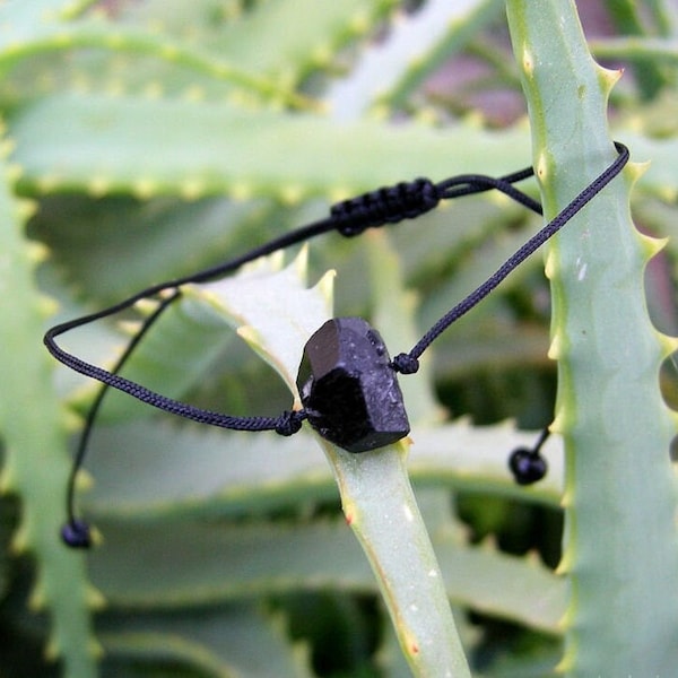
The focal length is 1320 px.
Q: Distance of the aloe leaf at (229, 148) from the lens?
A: 8.9 inches
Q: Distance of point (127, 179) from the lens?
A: 8.9 inches
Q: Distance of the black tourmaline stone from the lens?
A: 5.9 inches
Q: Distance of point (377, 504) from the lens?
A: 5.8 inches
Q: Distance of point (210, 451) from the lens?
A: 9.2 inches
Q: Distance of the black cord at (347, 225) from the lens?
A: 7.5 inches
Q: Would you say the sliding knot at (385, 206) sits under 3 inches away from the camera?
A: No
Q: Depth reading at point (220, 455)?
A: 9.1 inches
